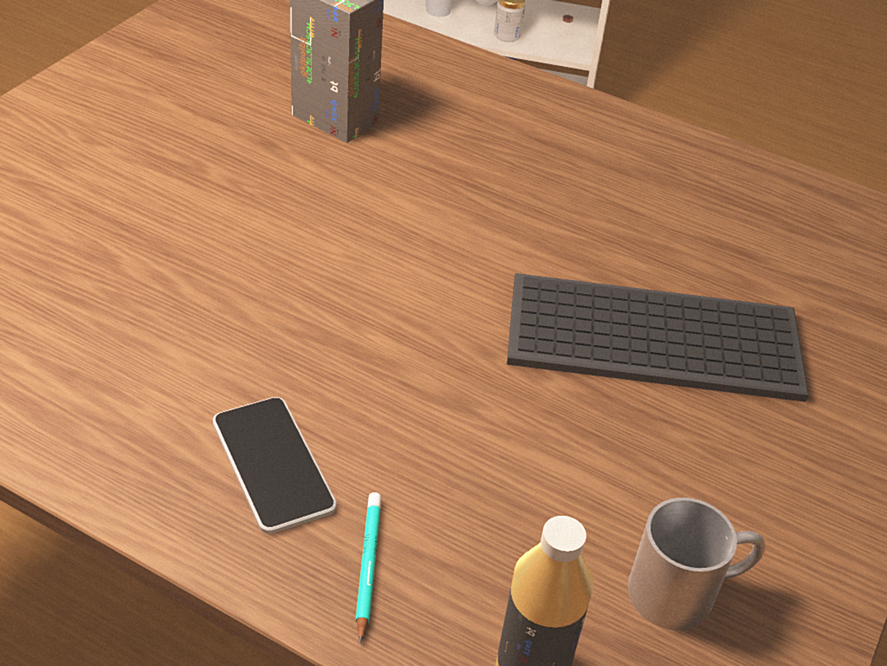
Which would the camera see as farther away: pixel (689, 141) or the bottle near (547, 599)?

Pixel (689, 141)

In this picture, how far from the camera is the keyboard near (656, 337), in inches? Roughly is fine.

About 48 in

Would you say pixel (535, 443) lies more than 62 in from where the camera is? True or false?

False

